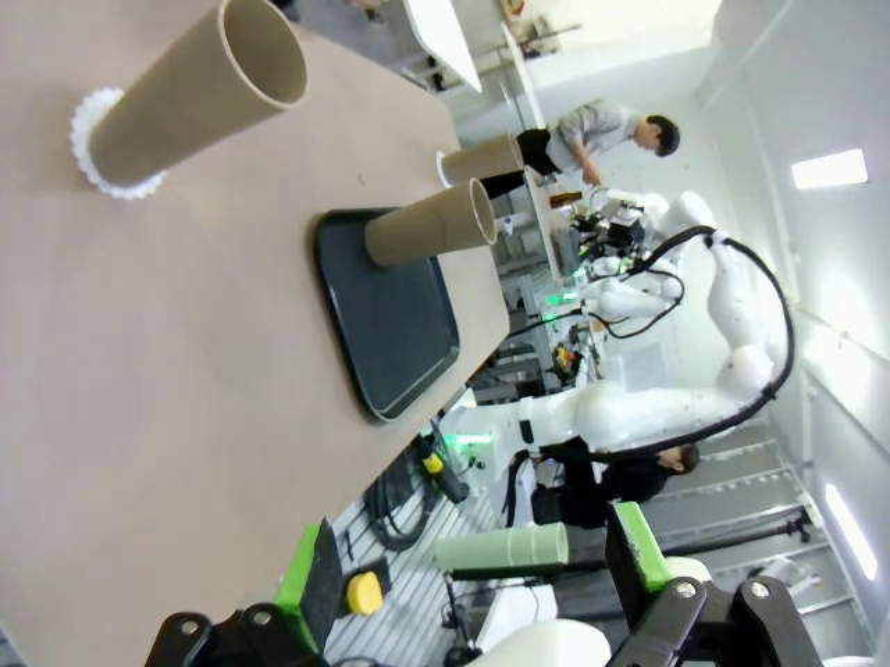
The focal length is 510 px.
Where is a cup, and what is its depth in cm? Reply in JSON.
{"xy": [449, 221], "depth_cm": 59.8}
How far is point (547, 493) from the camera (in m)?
2.583
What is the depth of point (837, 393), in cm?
280.3
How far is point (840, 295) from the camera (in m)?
2.623
